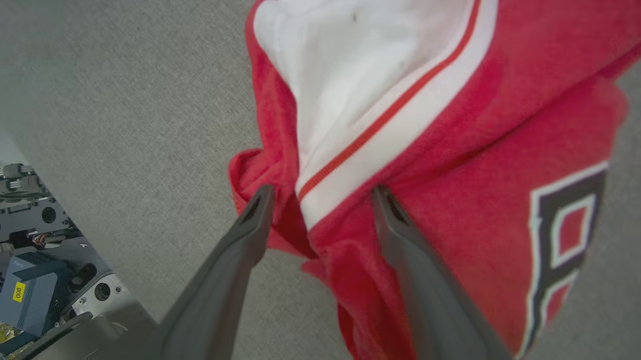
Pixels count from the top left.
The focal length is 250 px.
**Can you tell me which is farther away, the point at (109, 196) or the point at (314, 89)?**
The point at (109, 196) is more distant.

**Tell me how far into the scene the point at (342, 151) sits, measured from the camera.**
I'd estimate 0.093 meters.

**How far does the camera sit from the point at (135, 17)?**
0.141 meters or so.

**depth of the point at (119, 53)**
0.144 meters.

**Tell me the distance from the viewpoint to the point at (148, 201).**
The camera is 0.150 meters from the point at (148, 201).

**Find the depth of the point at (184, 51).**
Its depth is about 0.141 meters.

